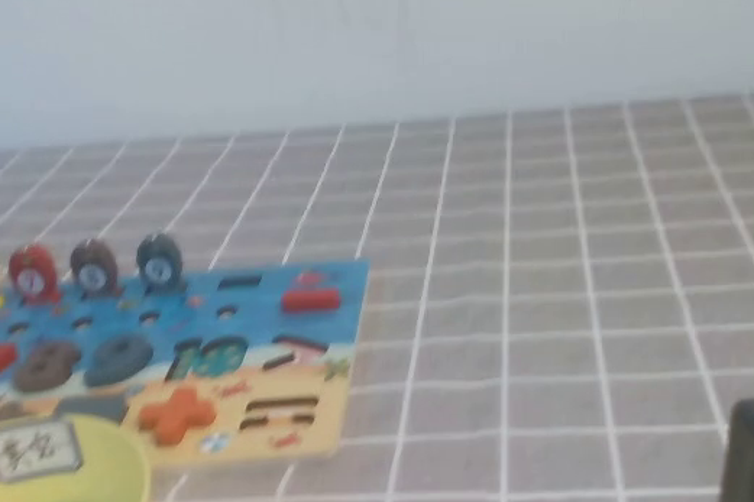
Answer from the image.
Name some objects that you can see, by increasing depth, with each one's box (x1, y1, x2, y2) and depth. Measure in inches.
1. white card: [0, 418, 82, 483], 14.5 in
2. orange cross piece: [137, 386, 216, 446], 16.1 in
3. colorful busy board: [0, 234, 369, 466], 17.9 in
4. red toy block: [281, 288, 340, 312], 19.4 in
5. toy clock: [136, 233, 184, 294], 20.3 in
6. toy clock: [69, 239, 120, 297], 20.4 in
7. toy clock: [9, 244, 61, 304], 20.7 in

